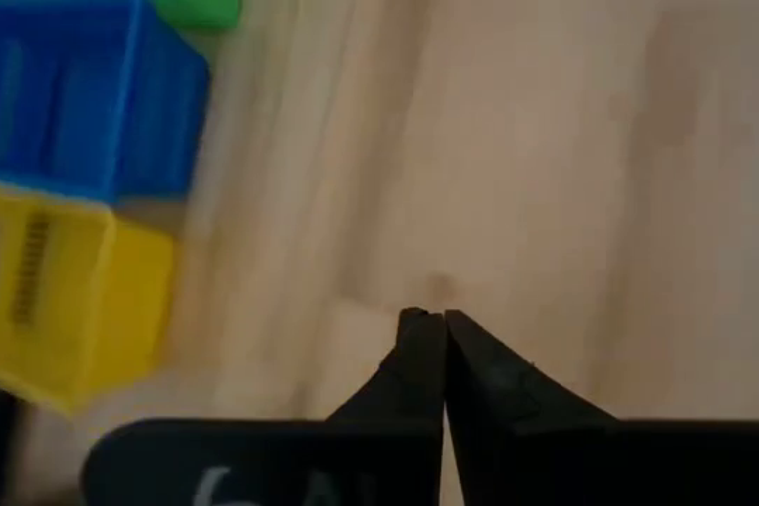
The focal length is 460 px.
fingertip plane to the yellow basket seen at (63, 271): 21 centimeters.
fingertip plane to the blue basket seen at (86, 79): 27 centimeters.
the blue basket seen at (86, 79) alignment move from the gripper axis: 26 centimeters to the left; 7 centimeters up.
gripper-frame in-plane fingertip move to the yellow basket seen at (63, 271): 27 centimeters to the left; 7 centimeters down.
